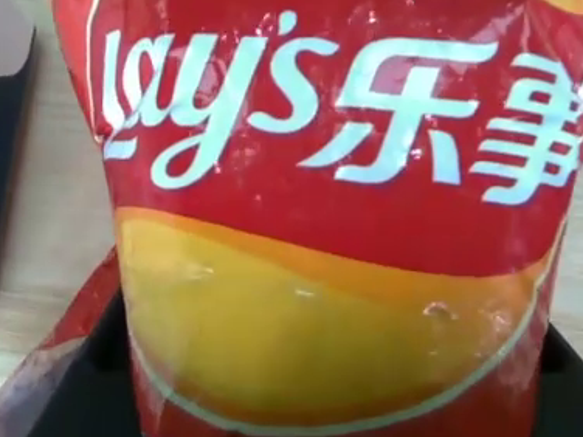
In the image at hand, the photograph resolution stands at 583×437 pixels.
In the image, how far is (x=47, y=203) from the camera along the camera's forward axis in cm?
17.5

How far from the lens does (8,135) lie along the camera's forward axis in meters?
0.17

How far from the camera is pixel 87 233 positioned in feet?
0.56

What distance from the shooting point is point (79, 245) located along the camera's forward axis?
171mm

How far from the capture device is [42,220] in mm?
173

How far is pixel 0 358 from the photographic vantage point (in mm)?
161

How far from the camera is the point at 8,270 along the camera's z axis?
0.17 meters

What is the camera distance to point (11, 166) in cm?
17.8
